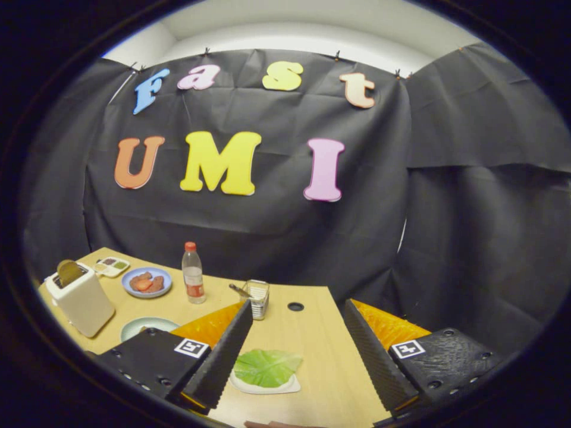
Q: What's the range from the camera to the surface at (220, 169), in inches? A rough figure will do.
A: 31
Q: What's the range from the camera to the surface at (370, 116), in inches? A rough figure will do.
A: 29
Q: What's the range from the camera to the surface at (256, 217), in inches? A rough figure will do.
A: 32
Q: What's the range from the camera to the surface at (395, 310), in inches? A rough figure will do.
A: 26
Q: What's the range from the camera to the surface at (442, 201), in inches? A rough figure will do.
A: 22
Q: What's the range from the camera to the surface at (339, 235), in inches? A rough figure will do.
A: 33
